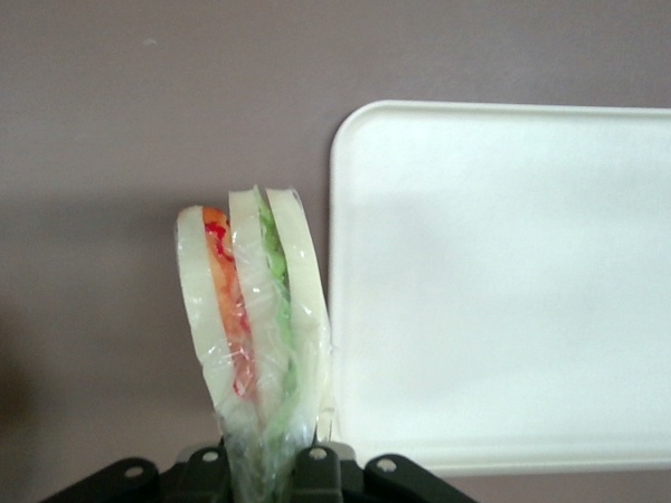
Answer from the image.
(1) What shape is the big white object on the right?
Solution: Rectangle with rounded corners
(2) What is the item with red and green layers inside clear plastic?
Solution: A wrapped sandwich
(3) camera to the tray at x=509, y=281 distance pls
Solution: 0.312 m.
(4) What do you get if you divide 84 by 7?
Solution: Dividing 84 by 7 gives 12.
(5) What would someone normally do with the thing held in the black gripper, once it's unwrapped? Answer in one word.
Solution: Eat
